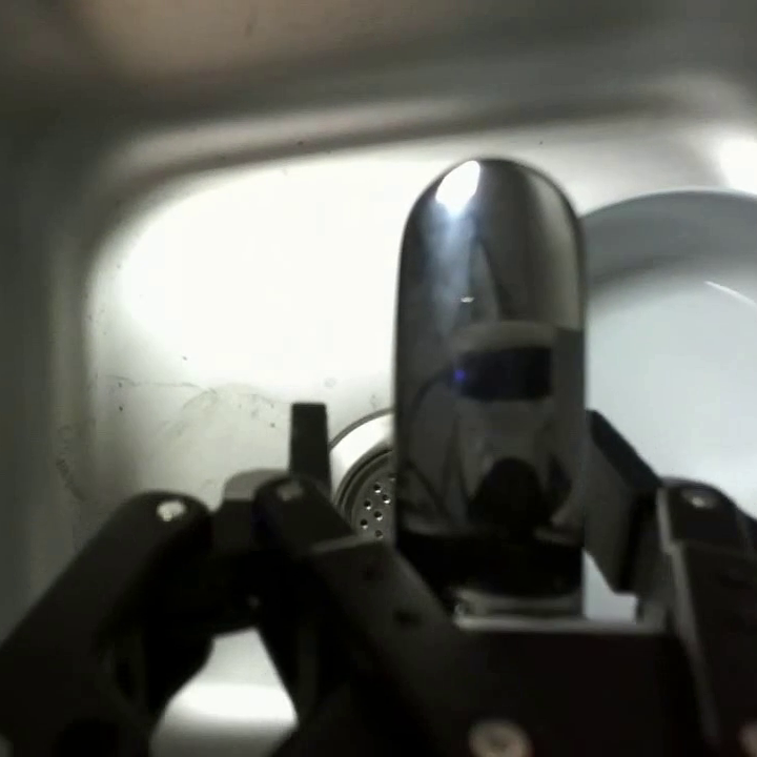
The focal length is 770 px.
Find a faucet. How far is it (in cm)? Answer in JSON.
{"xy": [490, 306], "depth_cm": 14.4}
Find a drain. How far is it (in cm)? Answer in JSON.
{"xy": [360, 450], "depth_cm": 38.4}
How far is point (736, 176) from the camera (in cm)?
36.1
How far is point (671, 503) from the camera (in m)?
0.124
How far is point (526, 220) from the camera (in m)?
0.149
